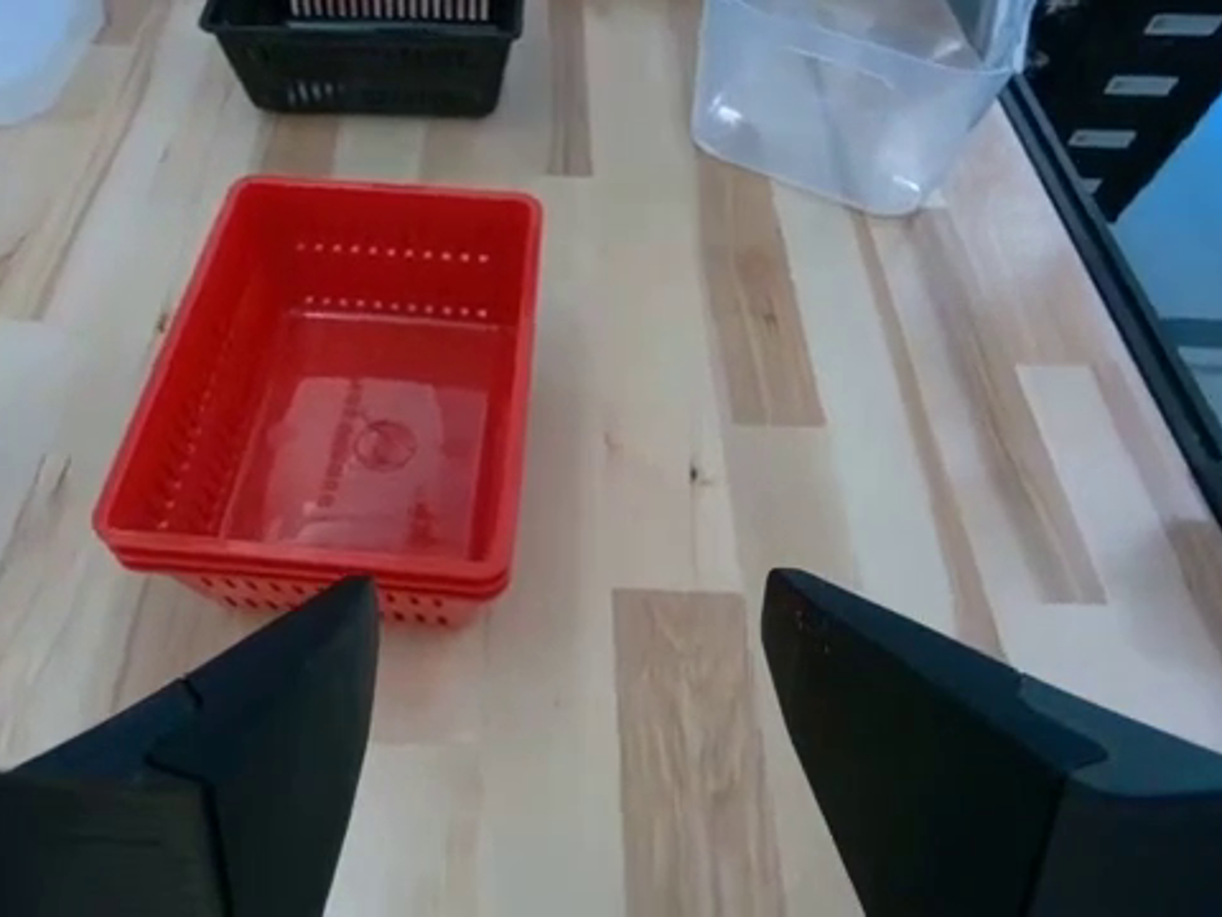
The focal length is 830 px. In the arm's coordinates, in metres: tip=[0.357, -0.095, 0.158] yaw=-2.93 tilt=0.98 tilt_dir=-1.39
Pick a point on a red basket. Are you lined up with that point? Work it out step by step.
Red basket: at (319, 462)
Spot straight below the gripper: (509, 861)
Gap right in the image ~ -0.071 m
Gap up in the image ~ 0.137 m
Image right, in the arm's axes = (cos(yaw), sin(yaw)) = (cos(-2.93), sin(-2.93)) = (-0.978, -0.210)
Image up, in the arm's axes = (-sin(yaw), cos(yaw)) = (0.210, -0.978)
Move = gap right * image right + gap up * image up = -0.071 * (-0.978, -0.210) + 0.137 * (0.210, -0.978) = (0.098, -0.119) m
New position = tip + move = (0.357, -0.095) + (0.098, -0.119) = (0.455, -0.214) m
Distance to move = sqrt(0.098**2 + (-0.119)**2) = 0.154 m
Lined up (within 0.02 m)? 0.154 >= 0.02, so no
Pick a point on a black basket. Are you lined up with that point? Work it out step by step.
Black basket: at (329, 54)
Spot straight below the gripper: (509, 861)
Gap right in the image ~ -0.088 m
Gap up in the image ~ 0.358 m
Image right, in the arm's axes = (cos(yaw), sin(yaw)) = (cos(-2.93), sin(-2.93)) = (-0.978, -0.210)
Image up, in the arm's axes = (-sin(yaw), cos(yaw)) = (0.210, -0.978)
Move = gap right * image right + gap up * image up = -0.088 * (-0.978, -0.210) + 0.358 * (0.210, -0.978) = (0.161, -0.332) m
New position = tip + move = (0.357, -0.095) + (0.161, -0.332) = (0.518, -0.427) m
Distance to move = sqrt(0.161**2 + (-0.332)**2) = 0.369 m
Lined up (within 0.02 m)? 0.369 >= 0.02, so no
